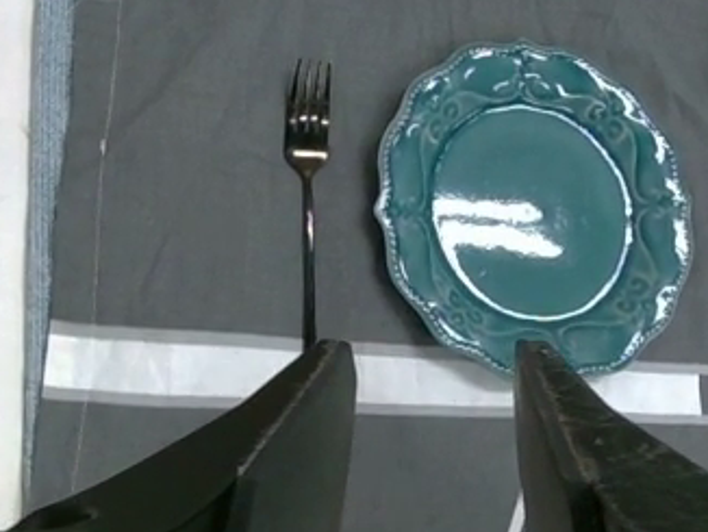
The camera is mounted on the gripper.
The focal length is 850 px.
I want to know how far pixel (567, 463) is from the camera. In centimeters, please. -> I'd estimate 8.6 cm.
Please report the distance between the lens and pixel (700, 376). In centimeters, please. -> The camera is 51.3 cm from pixel (700, 376).
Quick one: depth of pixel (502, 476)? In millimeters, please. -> That's 468 mm.
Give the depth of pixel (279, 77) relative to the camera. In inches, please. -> The camera is 18.6 in from pixel (279, 77).
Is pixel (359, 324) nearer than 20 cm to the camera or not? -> nope
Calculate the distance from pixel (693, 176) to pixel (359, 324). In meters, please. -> Close to 0.248 m.
